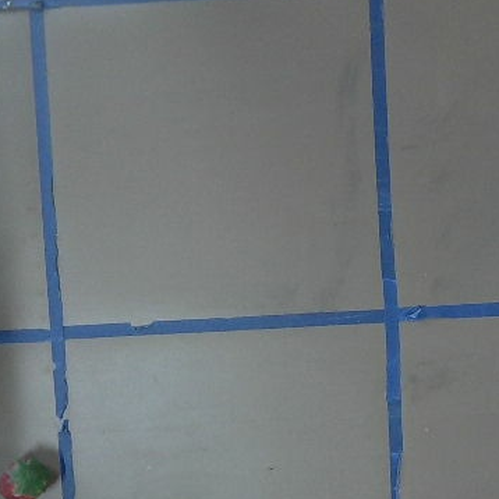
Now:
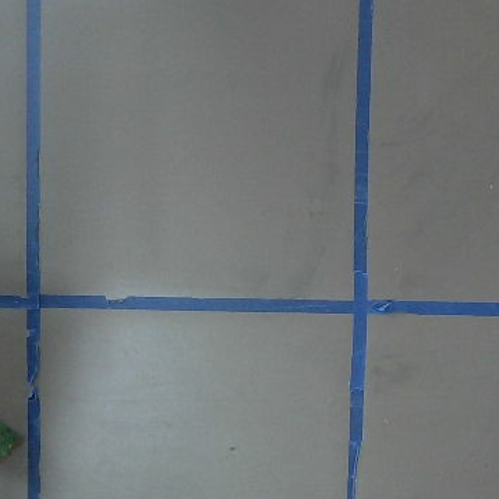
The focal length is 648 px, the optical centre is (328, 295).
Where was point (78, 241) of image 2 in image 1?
[100, 269]
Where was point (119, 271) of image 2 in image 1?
[143, 296]
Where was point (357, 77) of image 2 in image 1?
[372, 82]
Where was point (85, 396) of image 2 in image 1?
[117, 426]
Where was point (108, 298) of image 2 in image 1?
[133, 325]
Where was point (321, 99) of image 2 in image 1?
[337, 107]
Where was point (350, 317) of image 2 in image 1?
[382, 326]
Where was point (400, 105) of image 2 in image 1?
[418, 107]
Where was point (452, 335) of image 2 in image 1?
[487, 337]
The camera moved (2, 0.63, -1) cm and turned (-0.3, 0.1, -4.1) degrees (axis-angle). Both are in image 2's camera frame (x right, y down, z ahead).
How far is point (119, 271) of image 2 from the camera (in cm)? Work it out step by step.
Match in image 1: (143, 296)
Lens distortion: small
With the camera's turn undone = (143, 296) rotated by (0.3, -0.1, 4.1) degrees = (142, 279)
Shift in x = 142 − 119 = 23 px
Pixels from centre = 142 − 328 = -186 px
Depth = (focal length × move right − pixels from centre × move ahead) / shift = (648 × 2 − (-186) × (-1)) / 23 = (1296 − 186) / 23 = 1110 / 23 = 48.3 cm
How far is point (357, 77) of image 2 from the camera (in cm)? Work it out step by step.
Match in image 1: (372, 82)
Lens distortion: small
With the camera's turn undone = (372, 82) rotated by (0.3, -0.1, 4.1) degrees = (386, 82)
Shift in x = 386 − 357 = 29 px
Pixels from centre = 386 − 328 = 58 px
Depth = (focal length × move right − pixels from centre × move ahead) / shift = (648 × 2 − 58 × (-1)) / 29 = (1296 − (-58)) / 29 = 1354 / 29 = 46.7 cm
